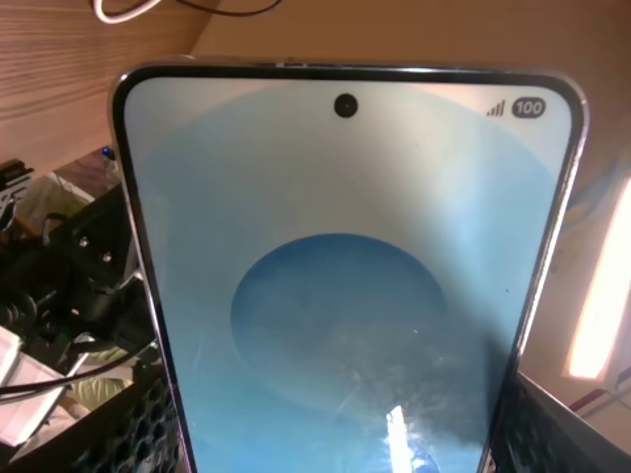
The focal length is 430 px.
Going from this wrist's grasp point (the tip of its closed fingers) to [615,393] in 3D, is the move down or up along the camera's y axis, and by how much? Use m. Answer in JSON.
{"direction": "down", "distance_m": 0.814}

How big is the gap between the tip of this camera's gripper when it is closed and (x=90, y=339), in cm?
44.4

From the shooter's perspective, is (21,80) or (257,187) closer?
(257,187)

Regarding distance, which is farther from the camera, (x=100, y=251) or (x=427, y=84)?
(x=100, y=251)

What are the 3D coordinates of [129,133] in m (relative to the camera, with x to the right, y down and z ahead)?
(-0.028, -0.016, 0.066)

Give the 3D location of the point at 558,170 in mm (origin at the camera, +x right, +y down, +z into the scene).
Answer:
(37, -10, 63)

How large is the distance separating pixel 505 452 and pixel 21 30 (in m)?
0.51

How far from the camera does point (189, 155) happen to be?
67 mm

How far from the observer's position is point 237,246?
73 mm

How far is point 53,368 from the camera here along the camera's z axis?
1.535ft

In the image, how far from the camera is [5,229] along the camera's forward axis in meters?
0.57

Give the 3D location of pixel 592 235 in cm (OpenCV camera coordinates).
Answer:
(157.5, -0.4, 233.1)

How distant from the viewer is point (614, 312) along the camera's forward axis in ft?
5.40

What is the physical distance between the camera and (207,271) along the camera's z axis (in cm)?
7.5

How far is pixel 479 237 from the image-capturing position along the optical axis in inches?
2.69

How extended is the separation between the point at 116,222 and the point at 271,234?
312 mm

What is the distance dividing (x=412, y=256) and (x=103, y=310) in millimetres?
445

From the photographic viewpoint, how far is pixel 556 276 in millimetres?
2444

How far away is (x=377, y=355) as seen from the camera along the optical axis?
0.08m

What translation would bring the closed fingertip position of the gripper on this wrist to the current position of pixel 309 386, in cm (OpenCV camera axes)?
(-0.5, -0.4, -1.0)

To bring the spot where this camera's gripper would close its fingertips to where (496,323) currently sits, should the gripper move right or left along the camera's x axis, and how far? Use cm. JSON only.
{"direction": "right", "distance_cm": 2.9}

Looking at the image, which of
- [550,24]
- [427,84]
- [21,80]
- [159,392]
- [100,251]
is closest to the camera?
[427,84]

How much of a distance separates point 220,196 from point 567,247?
279.2 cm

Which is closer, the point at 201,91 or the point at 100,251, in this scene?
the point at 201,91

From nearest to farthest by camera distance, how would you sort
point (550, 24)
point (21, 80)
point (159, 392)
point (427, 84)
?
point (427, 84)
point (159, 392)
point (21, 80)
point (550, 24)

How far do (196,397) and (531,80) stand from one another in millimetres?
83
